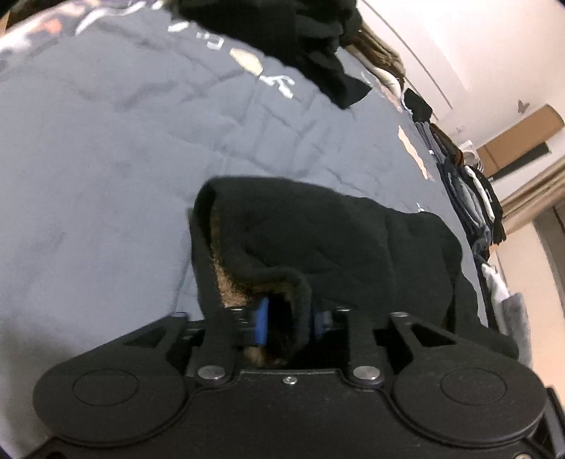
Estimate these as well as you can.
How far does the spot at (246, 166) lie from the point of view of this shot? Say it as you would aloud. two hundred thirteen millimetres
Determine whether the spot at (109, 226) or the spot at (362, 186) is closer to the camera. the spot at (109, 226)
From where this photo was taken, how far away is the spot at (223, 355)? Say it as you would aloud. seventy-one millimetres
the depth at the spot at (152, 90)? Say it as you would aloud. one hundred seventy-six millimetres
Between the spot at (218, 210) and the spot at (456, 201), which is further from where the shot was taken? the spot at (456, 201)
